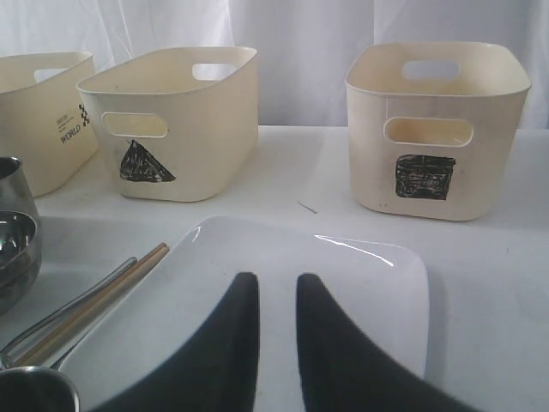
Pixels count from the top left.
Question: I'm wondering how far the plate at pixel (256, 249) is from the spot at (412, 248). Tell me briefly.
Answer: I get 16.4 centimetres.

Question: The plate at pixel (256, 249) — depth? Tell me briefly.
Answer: It's roughly 45.3 centimetres from the lens.

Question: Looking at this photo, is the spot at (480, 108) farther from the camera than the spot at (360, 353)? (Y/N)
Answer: Y

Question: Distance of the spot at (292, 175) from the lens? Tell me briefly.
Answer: I'd estimate 61.1 centimetres.

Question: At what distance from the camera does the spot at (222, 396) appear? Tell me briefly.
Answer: I'd say 6.3 centimetres.

